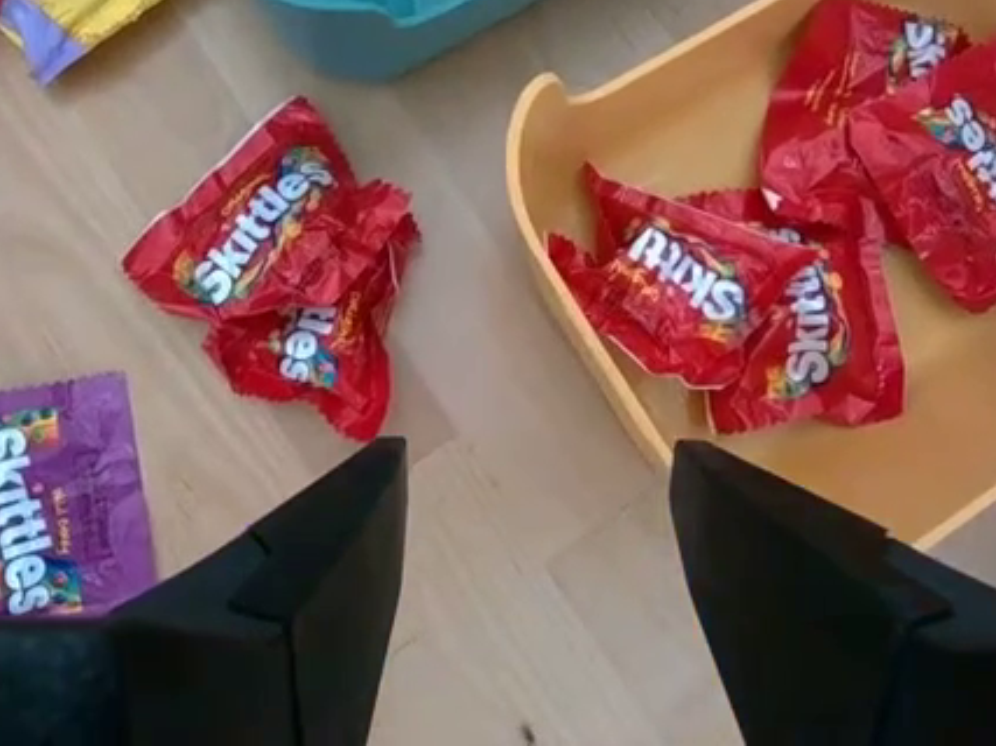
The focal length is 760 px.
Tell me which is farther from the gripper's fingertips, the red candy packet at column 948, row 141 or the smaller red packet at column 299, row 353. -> red candy packet
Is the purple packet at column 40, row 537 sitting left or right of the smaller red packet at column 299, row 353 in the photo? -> left
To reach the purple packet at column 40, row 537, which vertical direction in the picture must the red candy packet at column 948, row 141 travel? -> down
